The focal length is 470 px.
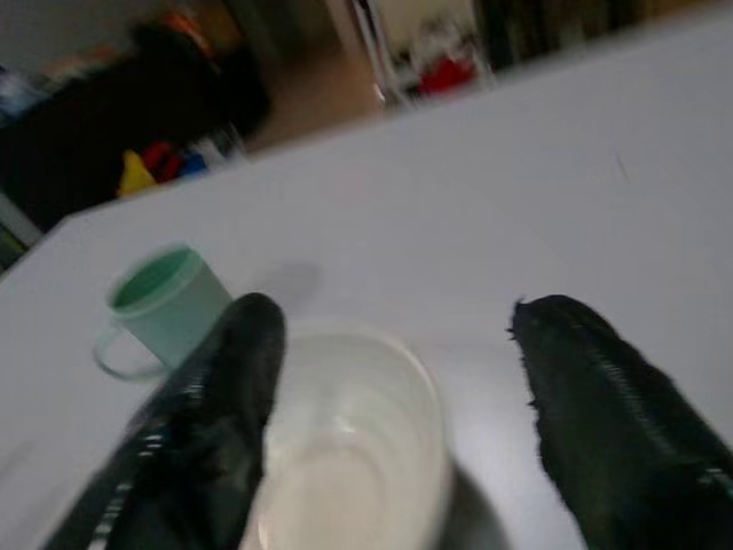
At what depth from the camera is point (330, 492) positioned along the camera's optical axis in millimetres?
255

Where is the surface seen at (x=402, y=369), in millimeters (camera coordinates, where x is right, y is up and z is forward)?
(17, -51, 239)

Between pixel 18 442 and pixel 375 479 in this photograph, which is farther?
pixel 18 442

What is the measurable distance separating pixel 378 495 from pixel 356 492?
13mm

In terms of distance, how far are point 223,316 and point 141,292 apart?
349 mm

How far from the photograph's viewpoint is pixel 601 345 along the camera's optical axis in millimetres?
73

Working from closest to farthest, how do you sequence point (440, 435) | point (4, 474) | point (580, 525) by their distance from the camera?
point (580, 525), point (440, 435), point (4, 474)

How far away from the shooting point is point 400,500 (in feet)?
0.763

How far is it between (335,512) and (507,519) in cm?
8.9

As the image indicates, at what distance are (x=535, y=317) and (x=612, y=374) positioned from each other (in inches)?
0.94

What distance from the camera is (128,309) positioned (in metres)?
0.343

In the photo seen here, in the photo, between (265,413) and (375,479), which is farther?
(375,479)

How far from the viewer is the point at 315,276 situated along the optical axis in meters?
0.432

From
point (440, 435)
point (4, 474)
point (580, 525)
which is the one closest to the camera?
point (580, 525)

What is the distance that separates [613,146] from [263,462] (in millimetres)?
433

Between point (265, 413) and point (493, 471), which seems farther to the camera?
point (493, 471)

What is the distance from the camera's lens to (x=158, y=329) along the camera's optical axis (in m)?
0.351

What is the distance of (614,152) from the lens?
0.405m

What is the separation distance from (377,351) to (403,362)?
21 millimetres

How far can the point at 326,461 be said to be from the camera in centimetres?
26.9

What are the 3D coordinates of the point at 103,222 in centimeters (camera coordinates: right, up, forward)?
(-48.5, 8.7, 84.1)

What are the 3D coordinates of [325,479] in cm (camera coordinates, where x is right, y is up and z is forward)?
(-2.5, -11.8, 26.2)

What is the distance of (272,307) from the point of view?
0.327ft
